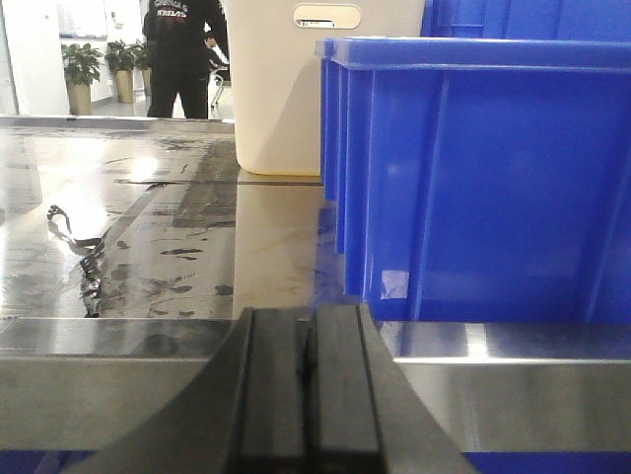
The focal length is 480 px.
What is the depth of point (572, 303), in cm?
28.4
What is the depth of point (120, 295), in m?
0.333
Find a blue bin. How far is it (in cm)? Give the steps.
Pixel: (485, 163)
Opposite edges: (480, 40), (480, 321)
Size in the image = 321 − 40 = 281 px
Actual size ≈ 15.7 cm
Distance from the camera = focal length × actual size / size in the image = 480 × 15.7 / 281 = 26.8 cm
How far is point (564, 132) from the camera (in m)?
0.252
